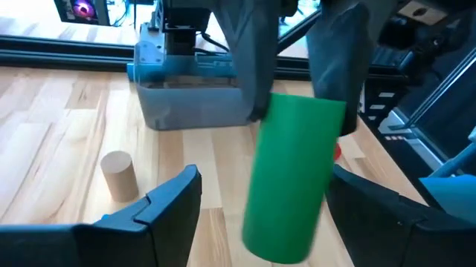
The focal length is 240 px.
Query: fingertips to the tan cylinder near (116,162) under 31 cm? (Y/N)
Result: Y
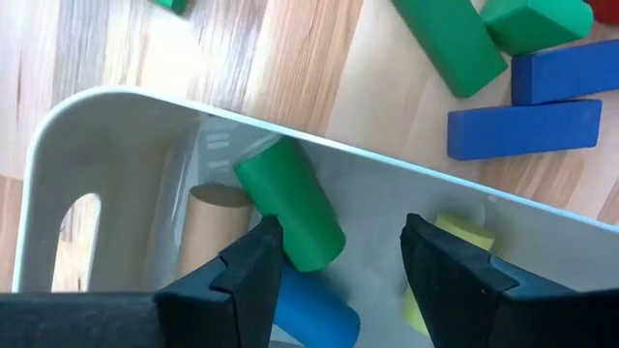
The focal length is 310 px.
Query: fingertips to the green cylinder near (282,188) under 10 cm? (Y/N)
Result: Y
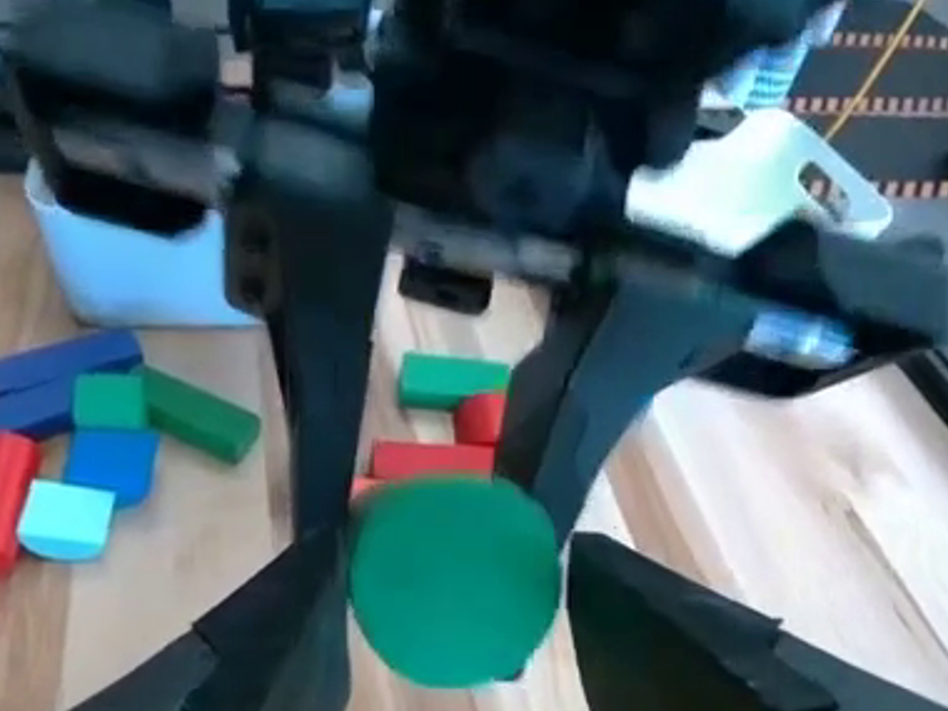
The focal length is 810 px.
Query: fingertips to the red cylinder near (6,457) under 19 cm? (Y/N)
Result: N
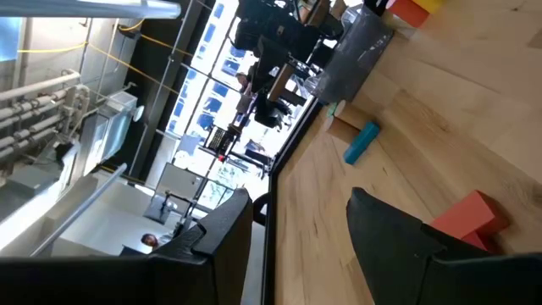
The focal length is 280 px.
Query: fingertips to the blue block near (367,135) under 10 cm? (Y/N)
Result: N
